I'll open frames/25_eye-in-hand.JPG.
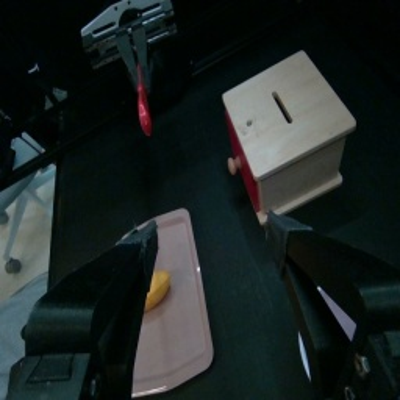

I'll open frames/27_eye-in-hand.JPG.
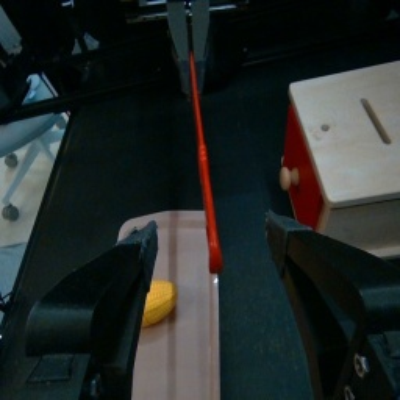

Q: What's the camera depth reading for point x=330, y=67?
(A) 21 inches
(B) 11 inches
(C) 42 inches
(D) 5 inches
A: A
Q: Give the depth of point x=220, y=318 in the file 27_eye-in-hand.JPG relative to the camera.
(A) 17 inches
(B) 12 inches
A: B
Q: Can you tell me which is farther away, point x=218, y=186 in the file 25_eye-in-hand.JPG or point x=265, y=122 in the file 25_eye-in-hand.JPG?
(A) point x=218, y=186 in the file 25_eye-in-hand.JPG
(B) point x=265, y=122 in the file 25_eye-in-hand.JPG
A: A
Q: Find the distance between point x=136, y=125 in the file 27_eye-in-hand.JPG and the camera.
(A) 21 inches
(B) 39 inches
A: A
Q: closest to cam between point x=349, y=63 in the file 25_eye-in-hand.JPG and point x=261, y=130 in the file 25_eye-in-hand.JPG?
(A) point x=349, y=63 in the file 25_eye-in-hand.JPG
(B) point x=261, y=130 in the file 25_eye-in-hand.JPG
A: B
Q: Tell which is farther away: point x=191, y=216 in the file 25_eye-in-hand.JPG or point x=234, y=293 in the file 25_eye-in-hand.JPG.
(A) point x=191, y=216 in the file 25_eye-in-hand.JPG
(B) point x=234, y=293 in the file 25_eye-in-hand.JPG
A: A
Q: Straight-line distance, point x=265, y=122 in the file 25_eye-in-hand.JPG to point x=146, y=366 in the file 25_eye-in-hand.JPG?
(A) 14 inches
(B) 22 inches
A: A
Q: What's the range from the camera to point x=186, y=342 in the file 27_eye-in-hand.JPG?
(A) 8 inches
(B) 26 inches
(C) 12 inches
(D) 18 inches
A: C
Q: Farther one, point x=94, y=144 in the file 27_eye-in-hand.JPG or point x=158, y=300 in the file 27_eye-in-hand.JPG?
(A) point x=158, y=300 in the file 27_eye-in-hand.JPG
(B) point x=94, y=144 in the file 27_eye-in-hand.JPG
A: B
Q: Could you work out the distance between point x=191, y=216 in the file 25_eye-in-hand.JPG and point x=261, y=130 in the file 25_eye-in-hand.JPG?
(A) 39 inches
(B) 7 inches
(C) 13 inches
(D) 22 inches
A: B
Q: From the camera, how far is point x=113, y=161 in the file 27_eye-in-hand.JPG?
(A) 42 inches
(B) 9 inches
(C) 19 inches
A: C
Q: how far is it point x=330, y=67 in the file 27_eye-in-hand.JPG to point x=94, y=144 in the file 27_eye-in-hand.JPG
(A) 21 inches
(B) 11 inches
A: A
